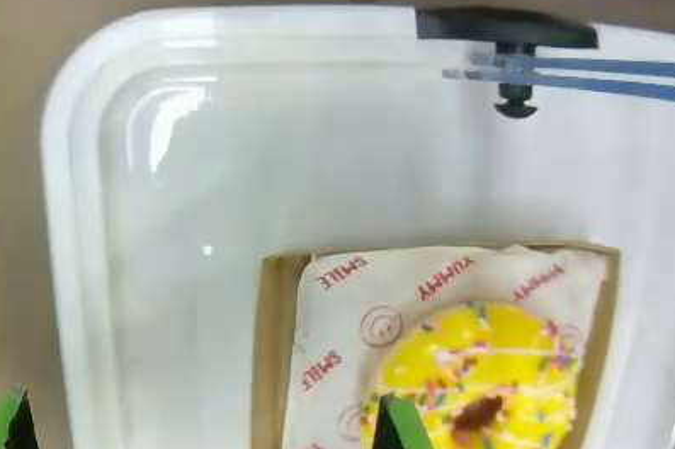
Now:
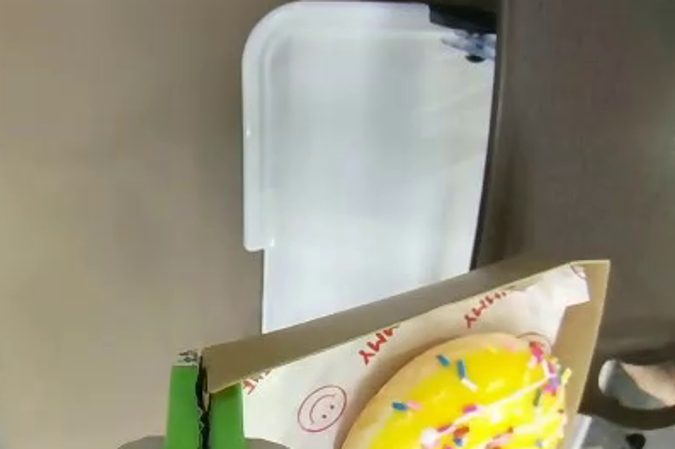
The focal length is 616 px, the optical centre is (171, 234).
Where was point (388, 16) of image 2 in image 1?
[332, 29]
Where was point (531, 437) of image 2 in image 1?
moved
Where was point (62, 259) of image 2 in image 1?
out of view
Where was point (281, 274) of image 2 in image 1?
out of view
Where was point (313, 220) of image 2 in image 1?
[212, 421]
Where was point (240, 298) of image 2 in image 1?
out of view
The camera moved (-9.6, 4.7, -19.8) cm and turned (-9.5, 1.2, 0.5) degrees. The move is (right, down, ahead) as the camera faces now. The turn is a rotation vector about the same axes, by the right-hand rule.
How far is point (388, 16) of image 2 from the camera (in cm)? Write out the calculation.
Same point in image 1: (332, 29)
Lens distortion: too large to triangulate
Depth ≈ 37.4 cm
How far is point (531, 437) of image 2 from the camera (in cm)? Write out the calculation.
Same point in image 1: it moved, so can't triangulate
Depth ≈ 16.7 cm
